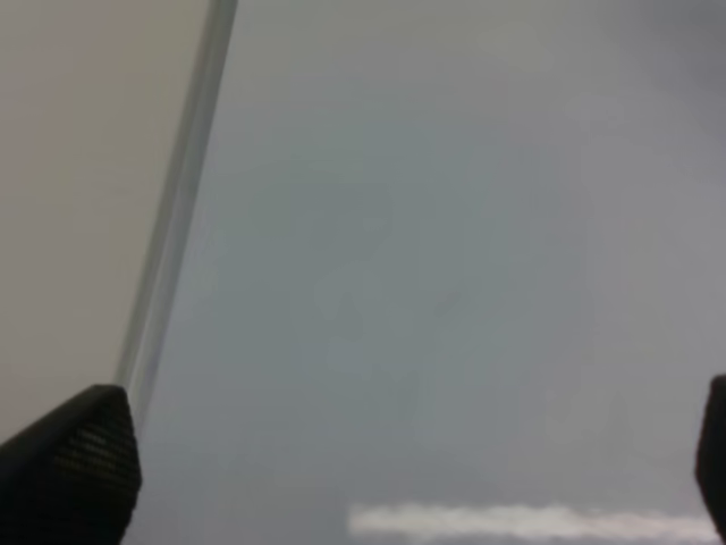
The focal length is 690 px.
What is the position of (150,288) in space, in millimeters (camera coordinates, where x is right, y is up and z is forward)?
(-132, -7, 418)

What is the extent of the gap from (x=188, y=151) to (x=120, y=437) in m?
0.359

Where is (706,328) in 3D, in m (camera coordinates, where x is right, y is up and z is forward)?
(0.193, -0.030, 0.398)

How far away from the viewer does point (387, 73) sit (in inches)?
18.50

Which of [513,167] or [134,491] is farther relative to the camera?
[513,167]

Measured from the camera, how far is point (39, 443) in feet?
0.331

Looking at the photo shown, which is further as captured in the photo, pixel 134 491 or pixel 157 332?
pixel 157 332

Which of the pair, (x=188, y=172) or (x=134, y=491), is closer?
(x=134, y=491)

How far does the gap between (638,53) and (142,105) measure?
335mm

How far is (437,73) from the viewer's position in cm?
46.8

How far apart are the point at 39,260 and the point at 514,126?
0.310 meters

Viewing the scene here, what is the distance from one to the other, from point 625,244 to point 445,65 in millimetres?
170

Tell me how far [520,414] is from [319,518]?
122mm

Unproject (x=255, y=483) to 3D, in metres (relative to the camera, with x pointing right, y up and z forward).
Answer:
(-0.062, -0.112, 0.375)

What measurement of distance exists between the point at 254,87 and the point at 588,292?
0.841 ft

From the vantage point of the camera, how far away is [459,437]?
1.243 feet

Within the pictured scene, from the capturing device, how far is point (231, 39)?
0.489 meters

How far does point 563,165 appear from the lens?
0.439m

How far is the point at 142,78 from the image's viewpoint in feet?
1.556

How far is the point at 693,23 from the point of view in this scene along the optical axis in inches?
18.73

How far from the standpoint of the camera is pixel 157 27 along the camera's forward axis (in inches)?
19.42
